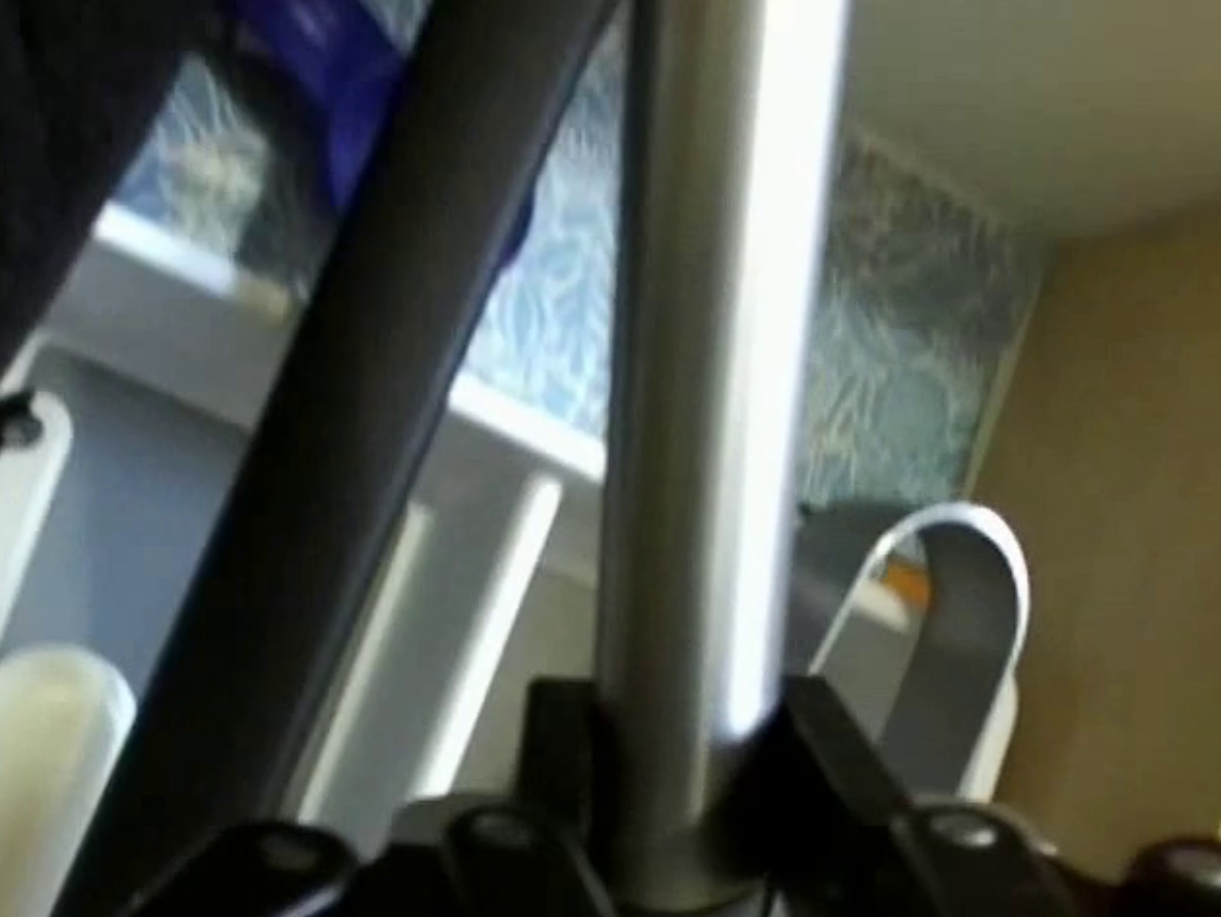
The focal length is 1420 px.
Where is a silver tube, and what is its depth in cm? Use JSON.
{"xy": [741, 6], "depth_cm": 12.4}
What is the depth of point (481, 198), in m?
0.215
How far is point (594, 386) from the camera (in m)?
0.303
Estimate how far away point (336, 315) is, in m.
0.212
